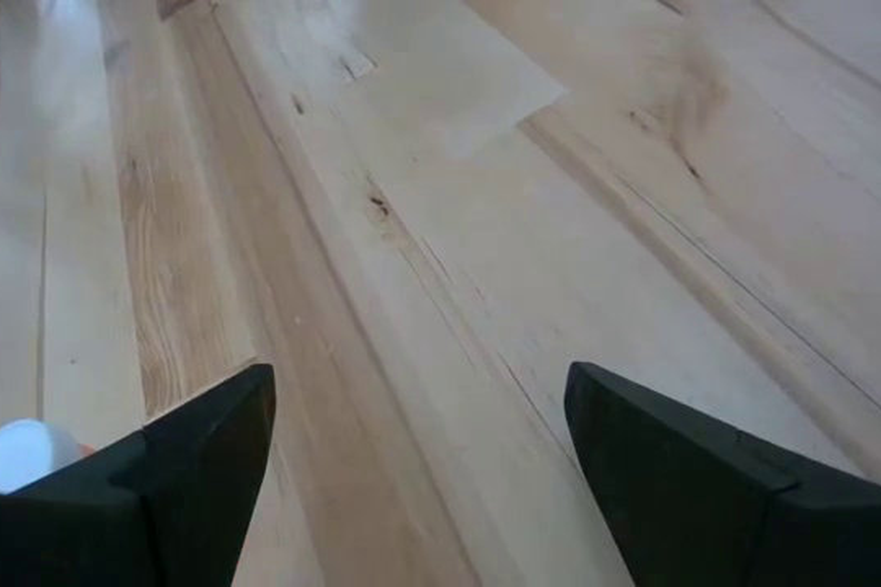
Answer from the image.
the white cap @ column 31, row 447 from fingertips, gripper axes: 7.6 centimeters left / 0.8 centimeters down / 1.1 centimeters back.
